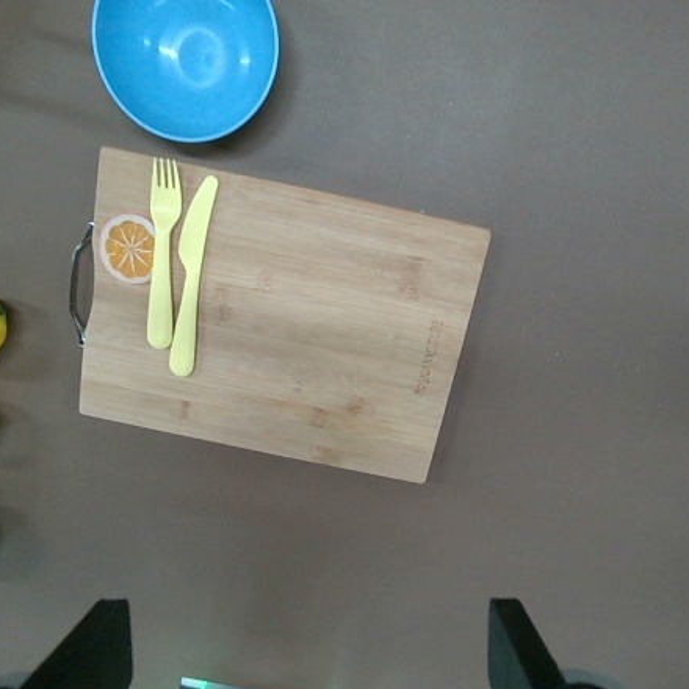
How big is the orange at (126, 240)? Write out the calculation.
Real span ≈ 5.5 cm
Opposite edges: (126, 215), (126, 281)
Span in pixels = 281 − 215 = 66 px
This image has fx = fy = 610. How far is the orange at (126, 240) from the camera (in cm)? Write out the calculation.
Depth = focal length × real span / span in pixels = 610 × 5.5 / 66 = 50.8 cm
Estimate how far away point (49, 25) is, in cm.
47.6
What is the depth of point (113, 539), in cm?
60.8
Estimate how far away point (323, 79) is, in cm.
48.3
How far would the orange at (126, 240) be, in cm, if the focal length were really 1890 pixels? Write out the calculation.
Depth = focal length × real span / span in pixels = 1890 × 5.5 / 66 = 157.5 cm
